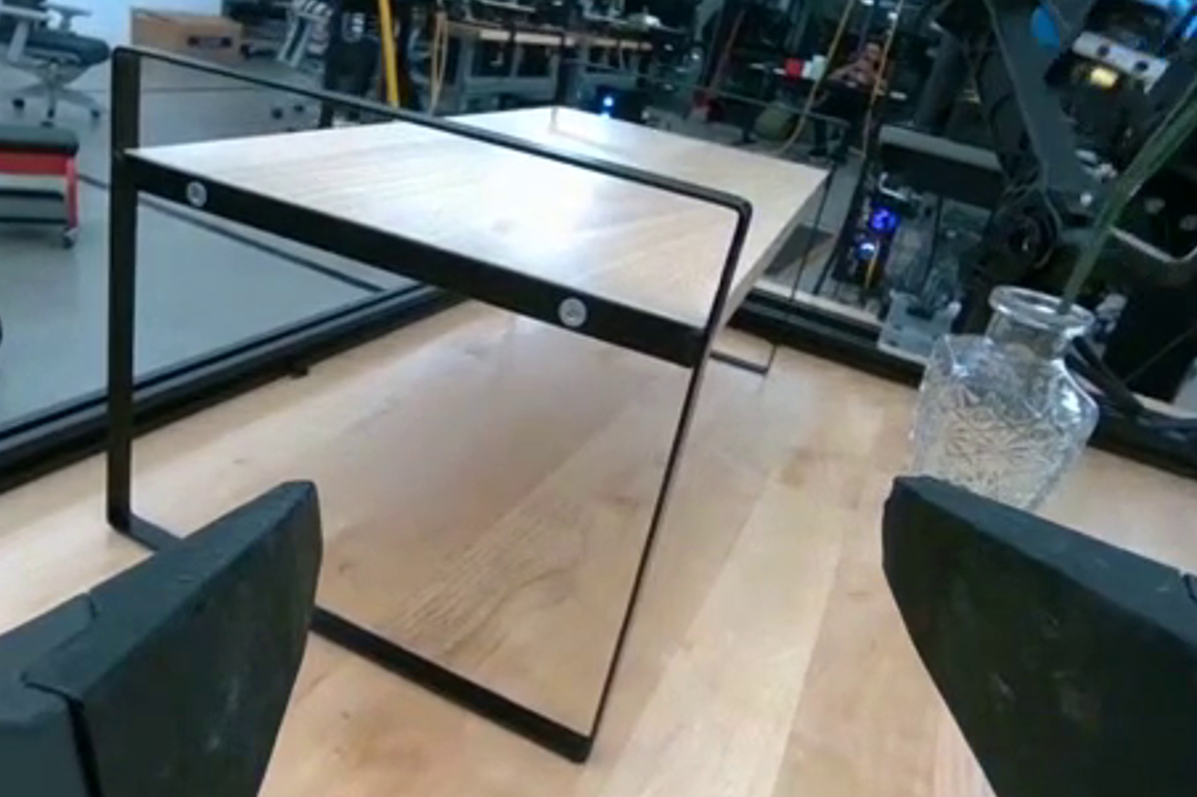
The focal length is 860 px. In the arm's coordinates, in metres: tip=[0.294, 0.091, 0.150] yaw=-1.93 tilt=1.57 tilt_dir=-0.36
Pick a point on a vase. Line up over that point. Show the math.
Vase: pixel (1005, 411)
Going straight down, the gripper lands: below the image
Offset right in the image: about 0.223 m
Offset up in the image: about 0.251 m
Image right, in the arm's axes = (cos(yaw), sin(yaw)) = (cos(-1.93), sin(-1.93)) = (-0.352, -0.936)
Image up, in the arm's axes = (-sin(yaw), cos(yaw)) = (0.936, -0.352)
Move = offset right * image right + offset up * image up = 0.223 * (-0.352, -0.936) + 0.251 * (0.936, -0.352) = (0.156, -0.297) m
Goal = tip + move = (0.294, 0.091) + (0.156, -0.297) = (0.450, -0.206) m
Length of the move = sqrt(0.156^2 + (-0.297)^2) = 0.335 m
Lined up before moving (within 0.02 m)? 0.335 >= 0.02, so no
